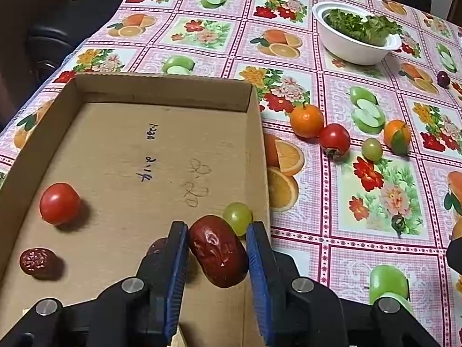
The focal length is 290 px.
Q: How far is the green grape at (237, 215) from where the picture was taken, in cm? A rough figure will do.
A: 20
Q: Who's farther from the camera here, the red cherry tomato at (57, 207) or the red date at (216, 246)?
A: red cherry tomato
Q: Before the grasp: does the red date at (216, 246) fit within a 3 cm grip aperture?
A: Yes.
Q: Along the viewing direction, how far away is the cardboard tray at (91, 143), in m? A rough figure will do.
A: 0.27
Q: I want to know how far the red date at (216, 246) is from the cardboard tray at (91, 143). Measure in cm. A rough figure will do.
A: 21
